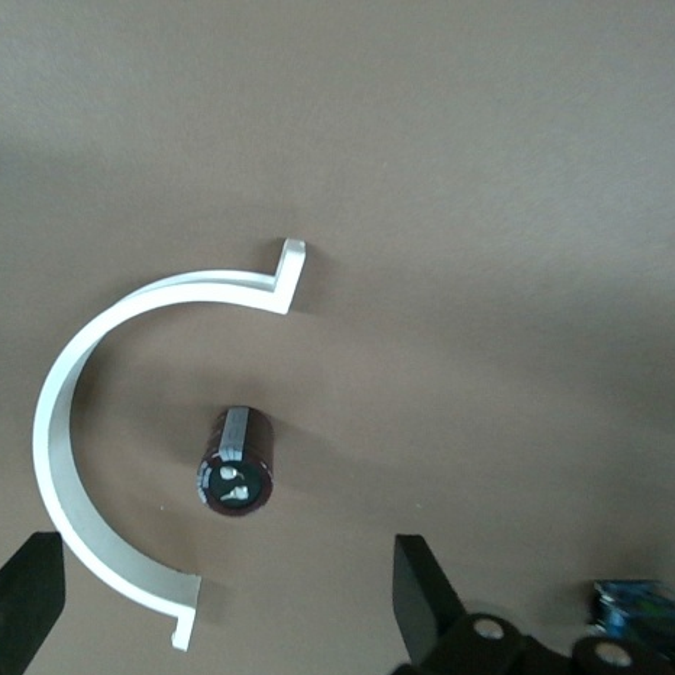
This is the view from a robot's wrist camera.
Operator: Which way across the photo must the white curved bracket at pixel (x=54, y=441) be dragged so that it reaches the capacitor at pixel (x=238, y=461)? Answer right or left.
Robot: right
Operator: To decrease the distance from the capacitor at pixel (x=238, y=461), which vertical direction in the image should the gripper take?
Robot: up
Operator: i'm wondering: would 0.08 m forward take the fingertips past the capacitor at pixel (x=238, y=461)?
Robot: yes
